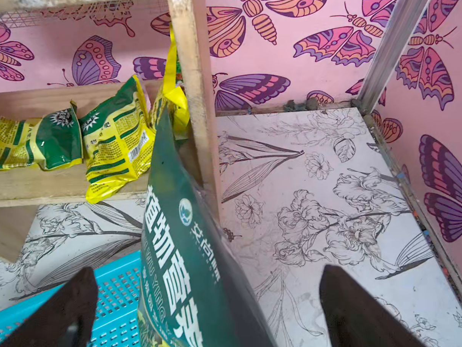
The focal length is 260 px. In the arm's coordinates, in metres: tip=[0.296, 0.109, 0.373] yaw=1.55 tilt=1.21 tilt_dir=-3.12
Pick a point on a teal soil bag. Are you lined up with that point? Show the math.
Teal soil bag: at (203, 326)
Spot straight below the gripper: (223, 319)
Gap right in the picture ~ -0.014 m
Gap up in the picture ~ 0.000 m
Picture right, in the arm's axes = (cos(yaw), sin(yaw)) = (cos(1.55), sin(1.55)) = (0.021, 1.000)
Picture up, in the arm's axes = (-sin(yaw), cos(yaw)) = (-1.000, 0.021)
Move = gap right * picture right + gap up * picture up = -0.014 * (0.021, 1.000) + 0.000 * (-1.000, 0.021) = (0.000, -0.014) m
Goal = tip + move = (0.296, 0.109) + (0.000, -0.014) = (0.296, 0.095) m
Length of the move = sqrt(0.000**2 + (-0.014)**2) = 0.014 m
Lined up (within 0.02 m)? 0.014 < 0.02, so yes
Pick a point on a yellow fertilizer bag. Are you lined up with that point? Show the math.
Yellow fertilizer bag: at (116, 129)
Spot straight below the gripper: (223, 319)
Gap right in the picture ~ -0.132 m
Gap up in the picture ~ 0.192 m
Picture right, in the arm's axes = (cos(yaw), sin(yaw)) = (cos(1.55), sin(1.55)) = (0.021, 1.000)
Picture up, in the arm's axes = (-sin(yaw), cos(yaw)) = (-1.000, 0.021)
Move = gap right * picture right + gap up * picture up = -0.132 * (0.021, 1.000) + 0.192 * (-1.000, 0.021) = (-0.195, -0.128) m
Goal = tip + move = (0.296, 0.109) + (-0.195, -0.128) = (0.101, -0.019) m
Length of the move = sqrt((-0.195)**2 + (-0.128)**2) = 0.233 m
Lined up (within 0.02 m)? 0.233 >= 0.02, so no
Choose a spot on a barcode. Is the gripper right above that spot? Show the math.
Barcode: at (134, 152)
Spot straight below the gripper: (223, 319)
Gap right in the picture ~ -0.102 m
Gap up in the picture ~ 0.159 m
Picture right, in the arm's axes = (cos(yaw), sin(yaw)) = (cos(1.55), sin(1.55)) = (0.021, 1.000)
Picture up, in the arm's axes = (-sin(yaw), cos(yaw)) = (-1.000, 0.021)
Move = gap right * picture right + gap up * picture up = -0.102 * (0.021, 1.000) + 0.159 * (-1.000, 0.021) = (-0.161, -0.099) m
Goal = tip + move = (0.296, 0.109) + (-0.161, -0.099) = (0.135, 0.010) m
Length of the move = sqrt((-0.161)**2 + (-0.099)**2) = 0.189 m
Lined up (within 0.02 m)? 0.189 >= 0.02, so no
